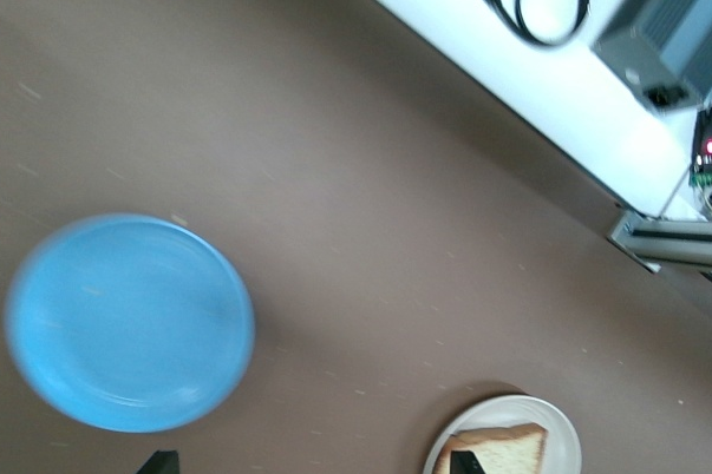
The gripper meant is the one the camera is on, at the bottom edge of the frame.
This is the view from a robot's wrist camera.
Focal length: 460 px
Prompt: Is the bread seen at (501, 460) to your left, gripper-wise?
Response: No.

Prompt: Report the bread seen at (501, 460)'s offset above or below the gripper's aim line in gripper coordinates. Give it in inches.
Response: Go 7.0 in down.

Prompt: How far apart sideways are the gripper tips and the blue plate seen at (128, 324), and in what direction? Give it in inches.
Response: Should be 7.6 in to the left.

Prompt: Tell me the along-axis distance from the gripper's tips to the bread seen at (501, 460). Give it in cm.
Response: About 36.4 cm.

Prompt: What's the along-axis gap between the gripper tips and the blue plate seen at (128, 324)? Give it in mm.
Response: That'd be 260 mm.

